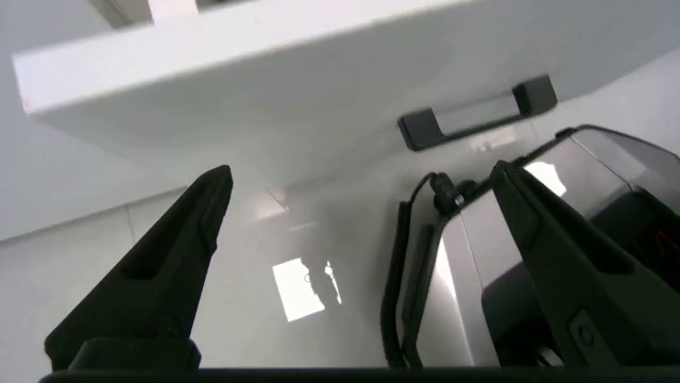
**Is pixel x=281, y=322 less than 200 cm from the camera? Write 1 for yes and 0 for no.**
1

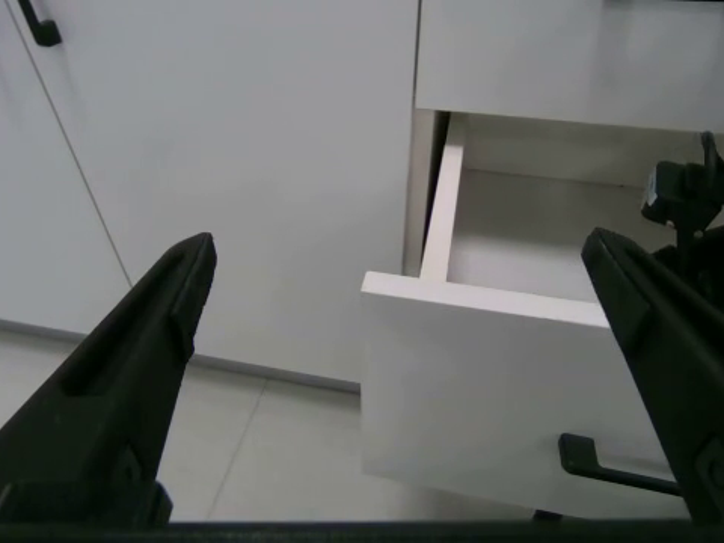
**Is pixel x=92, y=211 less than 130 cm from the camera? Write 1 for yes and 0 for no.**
1

